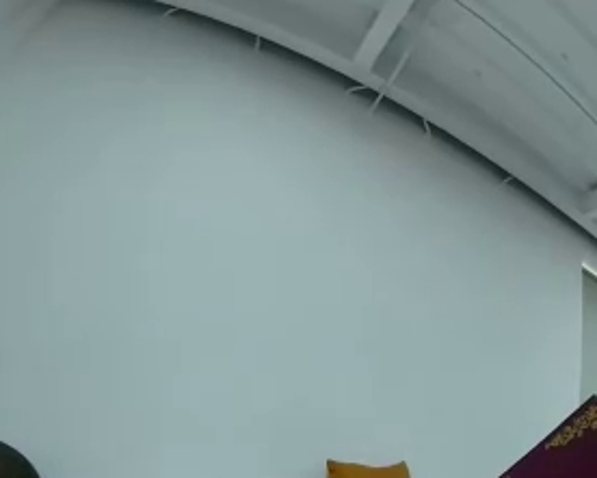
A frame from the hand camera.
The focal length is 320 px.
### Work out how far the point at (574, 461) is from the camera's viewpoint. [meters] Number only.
0.109

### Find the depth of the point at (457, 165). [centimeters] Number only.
186.9

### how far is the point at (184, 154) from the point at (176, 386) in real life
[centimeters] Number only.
93.3

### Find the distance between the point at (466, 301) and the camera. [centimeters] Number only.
152.5

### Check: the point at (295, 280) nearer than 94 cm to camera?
No

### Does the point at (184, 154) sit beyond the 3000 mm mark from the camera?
No

